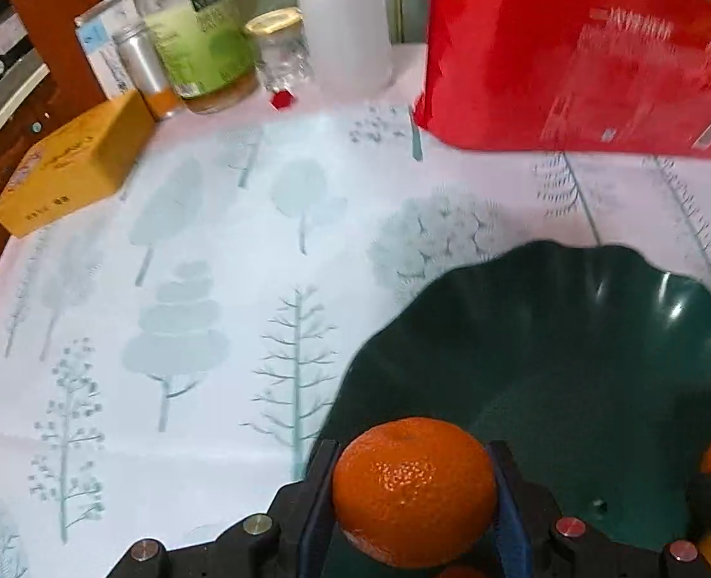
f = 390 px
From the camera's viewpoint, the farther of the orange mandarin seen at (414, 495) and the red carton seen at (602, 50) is the red carton.
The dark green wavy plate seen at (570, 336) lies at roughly 16 cm from the camera.
